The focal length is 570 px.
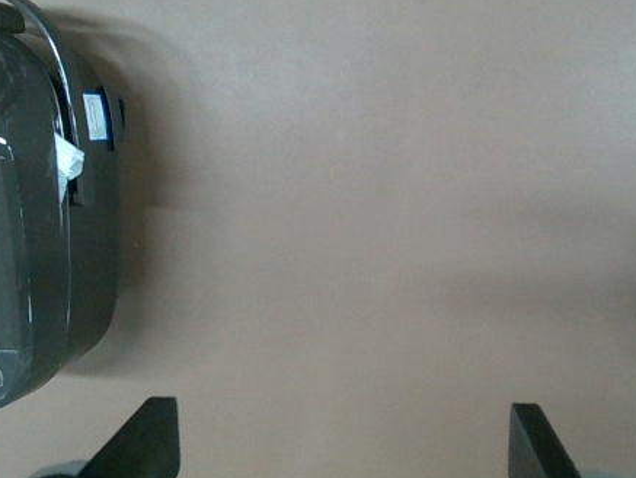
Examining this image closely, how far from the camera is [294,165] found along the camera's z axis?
63.4cm

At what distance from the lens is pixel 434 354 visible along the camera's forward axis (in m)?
0.65

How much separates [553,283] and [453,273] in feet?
0.38

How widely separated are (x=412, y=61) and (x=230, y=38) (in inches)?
7.83

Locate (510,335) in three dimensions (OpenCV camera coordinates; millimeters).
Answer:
(222, 112, 635)

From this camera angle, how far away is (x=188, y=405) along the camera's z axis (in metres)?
0.71

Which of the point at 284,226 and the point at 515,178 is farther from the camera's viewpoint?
the point at 284,226

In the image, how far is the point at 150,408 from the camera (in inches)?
5.86

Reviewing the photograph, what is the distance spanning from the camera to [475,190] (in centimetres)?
60.9

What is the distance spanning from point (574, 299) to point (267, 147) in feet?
1.27

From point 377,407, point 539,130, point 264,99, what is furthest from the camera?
point 377,407

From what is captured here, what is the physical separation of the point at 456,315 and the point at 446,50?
296 mm

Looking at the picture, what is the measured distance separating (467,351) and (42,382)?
0.44m

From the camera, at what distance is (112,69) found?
64.3cm

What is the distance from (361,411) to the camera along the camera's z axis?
0.68 meters

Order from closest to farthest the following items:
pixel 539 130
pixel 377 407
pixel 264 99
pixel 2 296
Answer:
pixel 2 296 < pixel 539 130 < pixel 264 99 < pixel 377 407

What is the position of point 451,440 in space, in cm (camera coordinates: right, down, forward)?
(16.1, 24.2, 67.0)

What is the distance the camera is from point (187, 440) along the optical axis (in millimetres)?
719

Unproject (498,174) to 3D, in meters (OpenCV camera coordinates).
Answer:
(0.199, -0.071, 0.602)

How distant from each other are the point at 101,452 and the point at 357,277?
1.736 feet

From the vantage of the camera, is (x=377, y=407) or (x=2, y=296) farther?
(x=377, y=407)

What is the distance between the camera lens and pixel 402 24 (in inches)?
23.14

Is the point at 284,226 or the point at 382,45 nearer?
the point at 382,45
